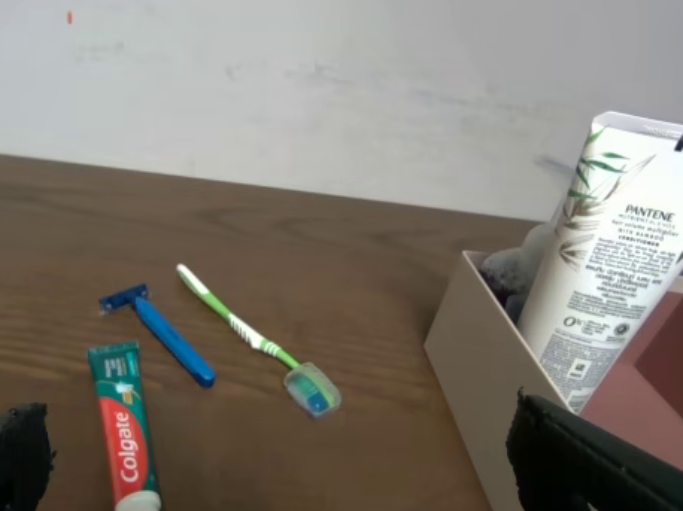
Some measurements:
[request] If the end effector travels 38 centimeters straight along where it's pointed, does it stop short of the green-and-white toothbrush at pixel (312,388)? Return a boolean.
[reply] False
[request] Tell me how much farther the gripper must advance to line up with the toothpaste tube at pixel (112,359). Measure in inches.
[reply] 7.3 inches.
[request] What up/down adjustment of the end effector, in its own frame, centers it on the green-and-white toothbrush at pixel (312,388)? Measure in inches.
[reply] 5.8 inches down.
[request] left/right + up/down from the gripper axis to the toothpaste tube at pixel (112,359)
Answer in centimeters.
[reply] 10.4 centimeters left and 13.0 centimeters down.
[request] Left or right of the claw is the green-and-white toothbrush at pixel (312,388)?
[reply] Right.
